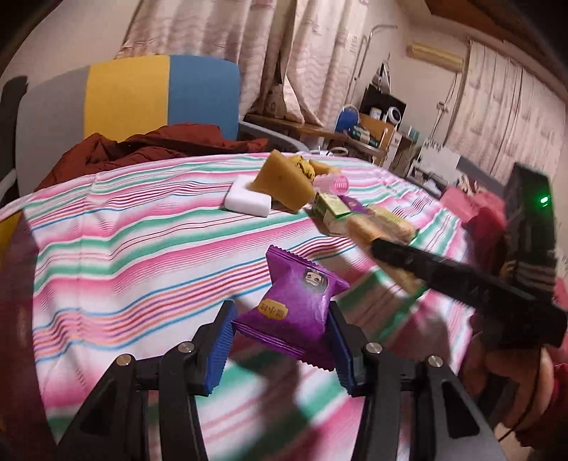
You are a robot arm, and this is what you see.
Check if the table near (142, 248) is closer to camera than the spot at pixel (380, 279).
Yes

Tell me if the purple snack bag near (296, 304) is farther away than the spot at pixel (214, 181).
No

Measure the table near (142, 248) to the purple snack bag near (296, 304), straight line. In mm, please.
163 millimeters

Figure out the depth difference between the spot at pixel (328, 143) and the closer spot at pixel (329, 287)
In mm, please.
1299 millimeters

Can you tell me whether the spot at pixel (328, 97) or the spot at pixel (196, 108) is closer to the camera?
The spot at pixel (196, 108)

